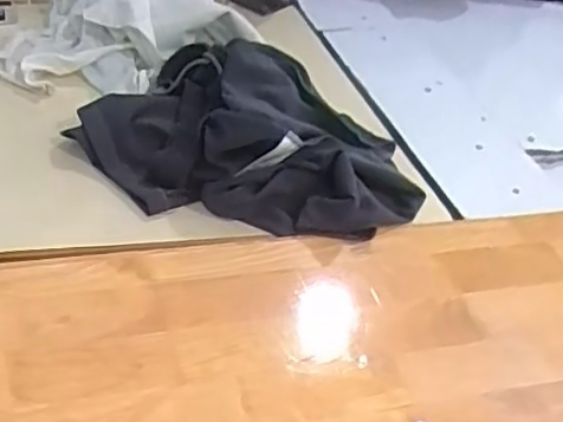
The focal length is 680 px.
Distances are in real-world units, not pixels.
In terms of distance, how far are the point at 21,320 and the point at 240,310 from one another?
0.631 feet

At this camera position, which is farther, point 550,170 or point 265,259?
point 550,170

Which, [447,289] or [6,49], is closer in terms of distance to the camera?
[447,289]

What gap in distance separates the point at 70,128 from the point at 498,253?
1.562 ft

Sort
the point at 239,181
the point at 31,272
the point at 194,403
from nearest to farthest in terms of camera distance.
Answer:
the point at 194,403 < the point at 31,272 < the point at 239,181

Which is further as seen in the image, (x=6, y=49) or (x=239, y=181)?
(x=6, y=49)

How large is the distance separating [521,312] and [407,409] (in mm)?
184

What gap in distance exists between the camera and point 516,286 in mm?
724

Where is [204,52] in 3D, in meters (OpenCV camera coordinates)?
(-0.096, -0.190, 0.839)

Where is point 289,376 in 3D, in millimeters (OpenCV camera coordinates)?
(5, 138, 570)

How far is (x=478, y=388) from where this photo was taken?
60.7 centimetres

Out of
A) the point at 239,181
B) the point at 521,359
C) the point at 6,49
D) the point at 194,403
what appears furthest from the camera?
the point at 6,49

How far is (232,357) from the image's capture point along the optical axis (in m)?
0.572

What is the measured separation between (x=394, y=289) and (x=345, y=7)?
70.2 centimetres

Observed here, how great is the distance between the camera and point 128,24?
2.825 ft

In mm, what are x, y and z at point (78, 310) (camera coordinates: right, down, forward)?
(-175, 85, 567)

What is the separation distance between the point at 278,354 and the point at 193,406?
9.4cm

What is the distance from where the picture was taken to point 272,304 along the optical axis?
624 mm

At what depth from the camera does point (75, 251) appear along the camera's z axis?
24.46 inches

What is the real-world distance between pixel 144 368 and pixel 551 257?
0.455 metres

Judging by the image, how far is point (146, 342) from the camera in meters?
0.561

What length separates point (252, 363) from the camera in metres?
0.573

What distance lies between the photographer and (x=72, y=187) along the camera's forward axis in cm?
70.7
